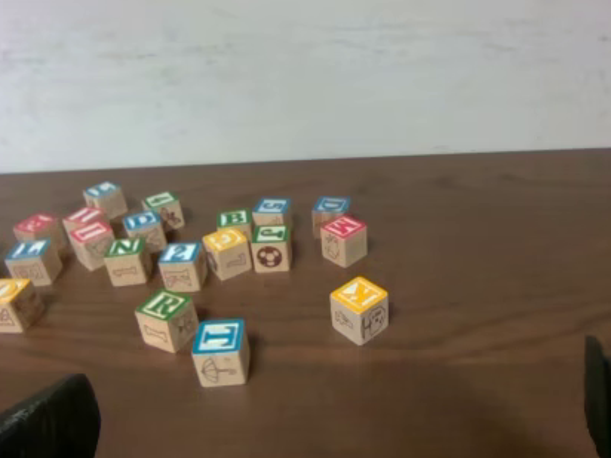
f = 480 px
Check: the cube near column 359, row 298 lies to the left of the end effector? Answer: No.
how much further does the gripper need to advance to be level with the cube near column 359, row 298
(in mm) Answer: 213 mm from the fingertips.
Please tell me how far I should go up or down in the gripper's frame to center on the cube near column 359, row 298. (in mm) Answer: Move the gripper 107 mm down.
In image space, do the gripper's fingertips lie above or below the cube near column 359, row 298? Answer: The gripper's fingertips appear below the cube near column 359, row 298 in the frame.
